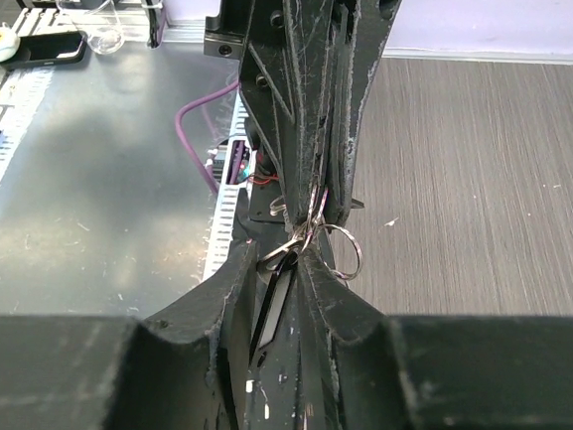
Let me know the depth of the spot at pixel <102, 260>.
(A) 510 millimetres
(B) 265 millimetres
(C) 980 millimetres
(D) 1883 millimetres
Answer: A
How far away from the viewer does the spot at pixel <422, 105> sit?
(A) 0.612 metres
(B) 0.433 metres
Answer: A
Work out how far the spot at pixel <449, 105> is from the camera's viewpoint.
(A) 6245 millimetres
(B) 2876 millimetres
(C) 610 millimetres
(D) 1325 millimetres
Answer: C
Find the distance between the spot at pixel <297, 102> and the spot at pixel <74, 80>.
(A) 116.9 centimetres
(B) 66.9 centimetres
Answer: B
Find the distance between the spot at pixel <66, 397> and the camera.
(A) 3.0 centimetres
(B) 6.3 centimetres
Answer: A
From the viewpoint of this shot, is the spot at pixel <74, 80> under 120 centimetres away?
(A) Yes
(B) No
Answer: A
